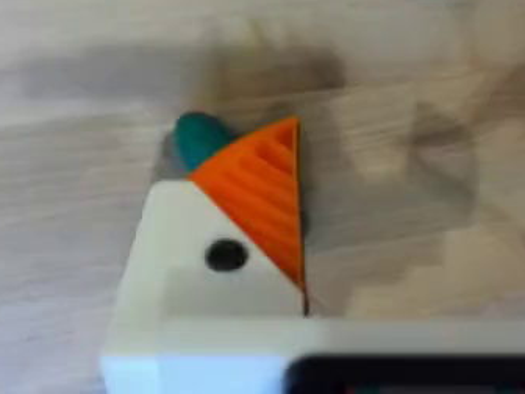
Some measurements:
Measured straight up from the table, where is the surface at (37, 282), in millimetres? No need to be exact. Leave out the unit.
0
